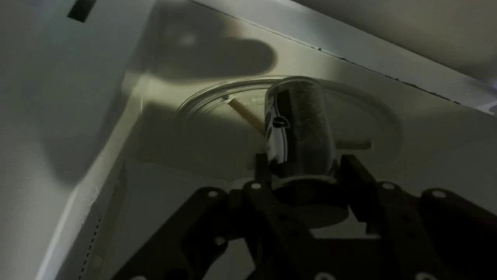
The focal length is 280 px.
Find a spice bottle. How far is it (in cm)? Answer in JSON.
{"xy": [306, 125], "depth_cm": 17.1}
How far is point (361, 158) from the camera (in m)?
0.391
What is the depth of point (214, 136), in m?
0.380
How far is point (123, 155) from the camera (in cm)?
25.7
